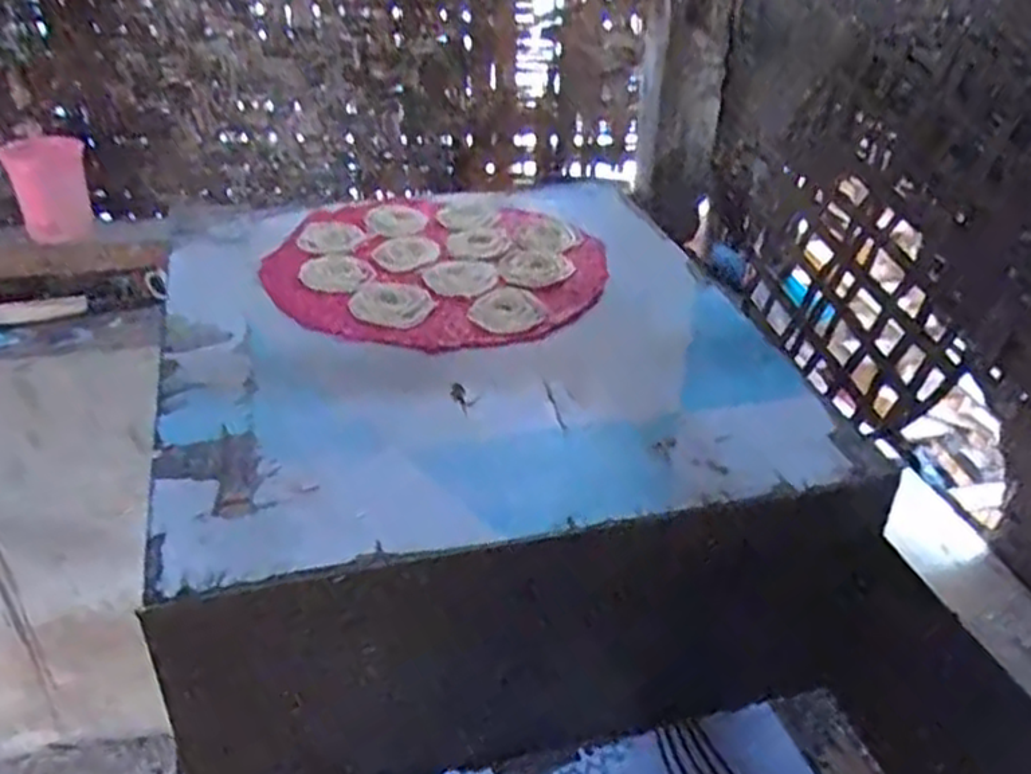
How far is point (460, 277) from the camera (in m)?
0.874
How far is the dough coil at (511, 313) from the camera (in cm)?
82.5
